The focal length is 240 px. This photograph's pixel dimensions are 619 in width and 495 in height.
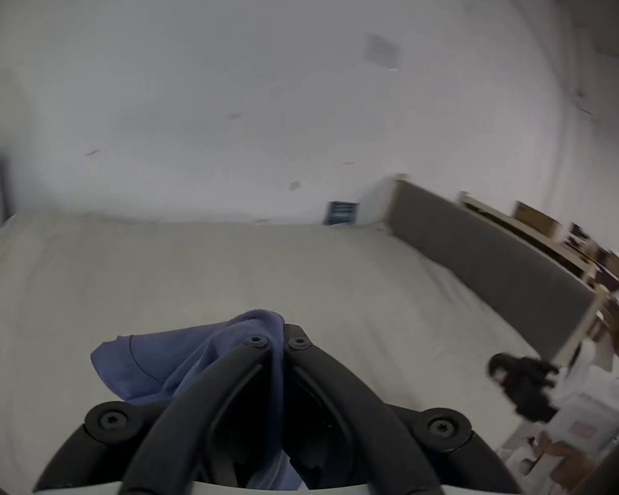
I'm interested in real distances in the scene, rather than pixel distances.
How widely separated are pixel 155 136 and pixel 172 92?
20.4cm

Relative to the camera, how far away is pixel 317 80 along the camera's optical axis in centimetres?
91.4

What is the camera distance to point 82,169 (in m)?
0.685

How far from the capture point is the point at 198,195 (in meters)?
0.976

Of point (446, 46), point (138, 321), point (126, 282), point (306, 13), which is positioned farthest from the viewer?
point (446, 46)

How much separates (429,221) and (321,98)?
2.548ft

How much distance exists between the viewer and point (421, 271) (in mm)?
944

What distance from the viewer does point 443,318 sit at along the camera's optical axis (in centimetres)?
70.0

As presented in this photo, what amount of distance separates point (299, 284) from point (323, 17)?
118.1cm

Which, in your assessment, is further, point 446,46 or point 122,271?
point 446,46

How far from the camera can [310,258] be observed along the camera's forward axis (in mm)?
906

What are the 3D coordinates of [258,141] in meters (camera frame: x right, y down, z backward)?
(-0.221, -0.470, -0.967)

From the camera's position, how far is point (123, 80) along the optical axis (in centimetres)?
59.3

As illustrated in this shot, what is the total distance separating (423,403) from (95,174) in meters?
1.420

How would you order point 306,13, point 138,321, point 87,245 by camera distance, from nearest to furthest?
1. point 138,321
2. point 87,245
3. point 306,13

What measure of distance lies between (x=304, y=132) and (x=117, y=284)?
97.6 centimetres

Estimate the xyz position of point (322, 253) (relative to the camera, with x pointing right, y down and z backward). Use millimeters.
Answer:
(54, 24, -954)

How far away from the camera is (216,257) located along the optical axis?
770 mm

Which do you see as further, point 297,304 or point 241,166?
point 241,166

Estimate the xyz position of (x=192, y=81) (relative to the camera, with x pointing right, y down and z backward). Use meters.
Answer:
(-0.469, -0.677, -0.726)

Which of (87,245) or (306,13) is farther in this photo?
(306,13)

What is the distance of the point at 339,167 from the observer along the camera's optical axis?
1.184 metres

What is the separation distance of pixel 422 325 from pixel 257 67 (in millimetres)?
1158
